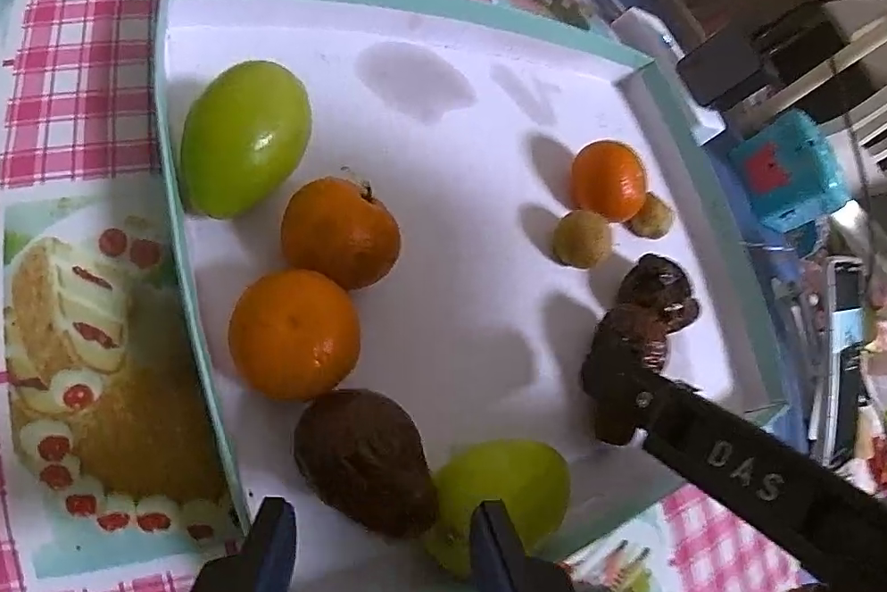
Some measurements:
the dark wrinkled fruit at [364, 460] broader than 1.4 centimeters Yep
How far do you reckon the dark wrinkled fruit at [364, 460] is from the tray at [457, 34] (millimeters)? About 212 millimeters
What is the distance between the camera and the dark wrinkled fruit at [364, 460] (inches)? About 5.4 inches
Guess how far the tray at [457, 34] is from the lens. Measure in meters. About 0.230 meters
